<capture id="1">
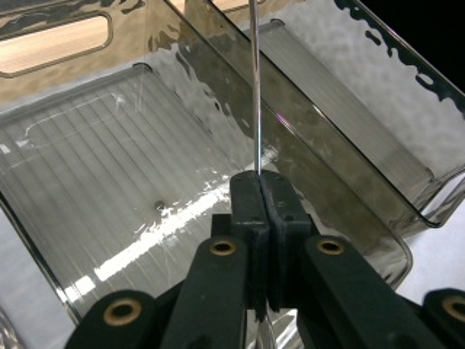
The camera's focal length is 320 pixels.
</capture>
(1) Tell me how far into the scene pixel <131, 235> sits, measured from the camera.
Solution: 217 mm
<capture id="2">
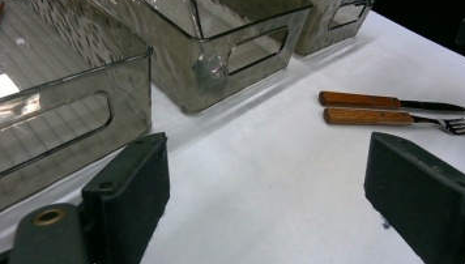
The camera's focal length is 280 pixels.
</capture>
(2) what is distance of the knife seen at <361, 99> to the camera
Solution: 301 mm
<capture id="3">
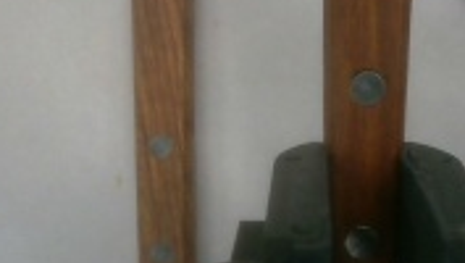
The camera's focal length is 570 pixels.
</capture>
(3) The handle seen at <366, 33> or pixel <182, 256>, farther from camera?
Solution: pixel <182, 256>
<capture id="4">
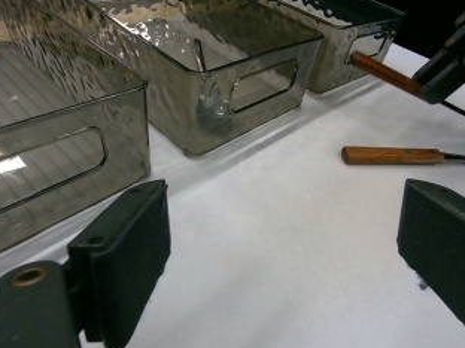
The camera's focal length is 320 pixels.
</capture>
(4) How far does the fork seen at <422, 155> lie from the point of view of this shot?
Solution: 286 mm
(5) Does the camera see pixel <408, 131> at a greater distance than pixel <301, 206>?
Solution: yep
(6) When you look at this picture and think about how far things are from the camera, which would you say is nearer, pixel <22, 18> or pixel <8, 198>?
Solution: pixel <8, 198>
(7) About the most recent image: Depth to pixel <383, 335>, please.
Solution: 178 mm
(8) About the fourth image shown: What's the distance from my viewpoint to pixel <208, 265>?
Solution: 200 mm
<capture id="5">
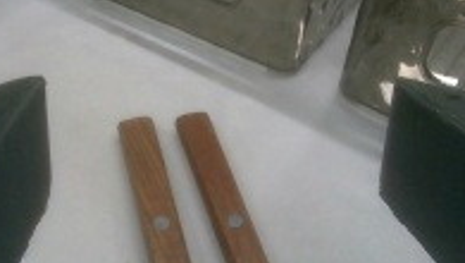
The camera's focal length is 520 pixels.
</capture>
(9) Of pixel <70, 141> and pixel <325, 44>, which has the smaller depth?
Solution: pixel <70, 141>
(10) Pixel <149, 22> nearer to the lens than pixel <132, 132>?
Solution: nope
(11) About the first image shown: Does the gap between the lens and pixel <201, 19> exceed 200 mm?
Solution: yep
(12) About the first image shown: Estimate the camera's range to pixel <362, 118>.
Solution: 342 mm
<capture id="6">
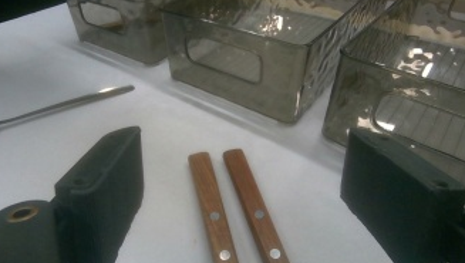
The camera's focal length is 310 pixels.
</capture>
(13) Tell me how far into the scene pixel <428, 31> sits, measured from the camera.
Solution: 397 mm
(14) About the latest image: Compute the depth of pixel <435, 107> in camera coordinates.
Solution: 190 mm
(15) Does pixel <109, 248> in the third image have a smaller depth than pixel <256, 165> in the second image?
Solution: yep
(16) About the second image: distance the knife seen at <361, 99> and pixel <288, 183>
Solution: 145 mm
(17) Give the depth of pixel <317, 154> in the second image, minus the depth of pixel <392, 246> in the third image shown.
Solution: 166 mm
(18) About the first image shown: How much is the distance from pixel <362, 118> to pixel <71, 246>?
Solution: 301 mm
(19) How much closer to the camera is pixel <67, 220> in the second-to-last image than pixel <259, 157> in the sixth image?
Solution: 40 mm
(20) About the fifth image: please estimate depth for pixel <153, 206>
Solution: 202 mm
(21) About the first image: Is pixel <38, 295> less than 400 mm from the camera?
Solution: yep
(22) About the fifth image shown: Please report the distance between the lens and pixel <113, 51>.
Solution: 287 mm
